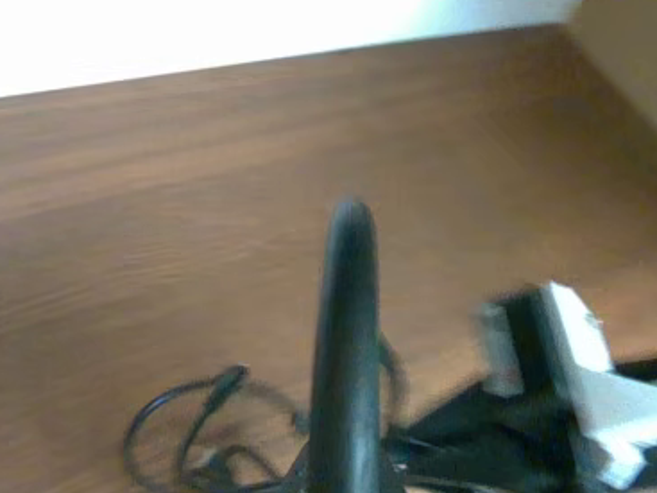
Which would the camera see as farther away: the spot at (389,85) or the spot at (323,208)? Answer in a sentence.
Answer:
Seen from the camera, of the spot at (389,85) and the spot at (323,208) the further one is the spot at (389,85).
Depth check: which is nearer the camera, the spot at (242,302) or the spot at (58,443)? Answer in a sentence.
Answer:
Of the spot at (242,302) and the spot at (58,443), the one in front from the camera's view is the spot at (58,443).
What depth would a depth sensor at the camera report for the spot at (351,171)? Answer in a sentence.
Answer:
The distance from the camera to the spot at (351,171) is 25.8 in.
